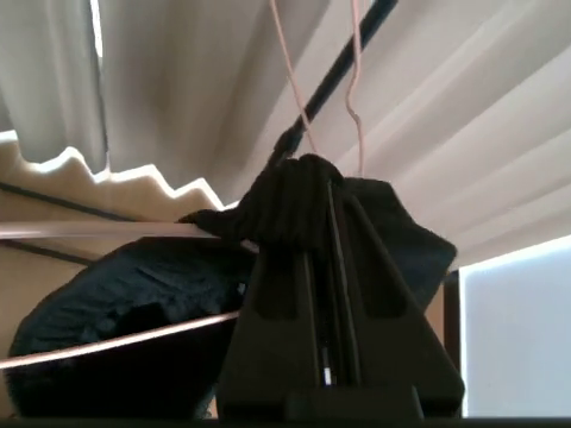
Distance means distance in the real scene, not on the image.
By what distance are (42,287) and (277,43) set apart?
0.973 meters

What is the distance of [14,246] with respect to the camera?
1.141 m

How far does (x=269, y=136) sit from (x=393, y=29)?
38.9 cm

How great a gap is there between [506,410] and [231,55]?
1.337 m

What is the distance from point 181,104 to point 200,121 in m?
0.080

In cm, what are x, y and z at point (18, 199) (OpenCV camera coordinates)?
(-83.1, -4.6, 120.3)

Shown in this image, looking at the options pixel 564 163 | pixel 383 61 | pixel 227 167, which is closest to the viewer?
pixel 383 61

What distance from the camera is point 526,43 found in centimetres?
64.4

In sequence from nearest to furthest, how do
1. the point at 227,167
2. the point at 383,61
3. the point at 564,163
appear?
the point at 383,61 → the point at 564,163 → the point at 227,167

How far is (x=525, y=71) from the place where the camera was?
68.9 cm

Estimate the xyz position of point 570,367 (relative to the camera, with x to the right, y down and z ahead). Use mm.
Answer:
(812, 439, 1090)

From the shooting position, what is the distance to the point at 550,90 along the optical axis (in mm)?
717

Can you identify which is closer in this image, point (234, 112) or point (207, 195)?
point (234, 112)

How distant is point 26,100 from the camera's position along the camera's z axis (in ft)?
3.256

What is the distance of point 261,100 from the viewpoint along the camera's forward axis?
2.882 ft

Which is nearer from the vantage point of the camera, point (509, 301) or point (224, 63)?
point (224, 63)

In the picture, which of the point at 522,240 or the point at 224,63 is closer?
the point at 224,63

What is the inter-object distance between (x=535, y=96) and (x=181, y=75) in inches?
28.84

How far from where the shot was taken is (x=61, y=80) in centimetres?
95.5

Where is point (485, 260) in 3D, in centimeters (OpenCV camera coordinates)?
(77.0, 18.0, 147.7)

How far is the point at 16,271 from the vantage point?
3.707 ft

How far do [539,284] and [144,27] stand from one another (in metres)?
1.355

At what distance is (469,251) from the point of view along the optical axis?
4.718ft
